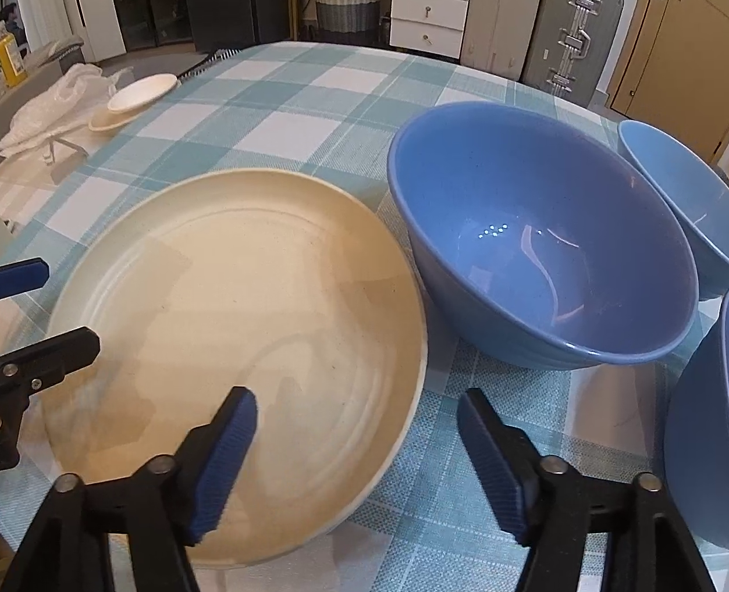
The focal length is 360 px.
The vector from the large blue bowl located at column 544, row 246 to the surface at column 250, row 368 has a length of 19.6 centimetres.
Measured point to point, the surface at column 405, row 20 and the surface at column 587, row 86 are 90.7 centimetres apart.
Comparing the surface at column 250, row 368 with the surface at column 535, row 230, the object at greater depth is the surface at column 535, row 230.
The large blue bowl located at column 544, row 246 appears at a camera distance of 21.5 centimetres.
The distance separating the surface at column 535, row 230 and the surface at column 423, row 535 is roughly 19.5 centimetres.
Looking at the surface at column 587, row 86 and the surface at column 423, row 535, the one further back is the surface at column 587, row 86.
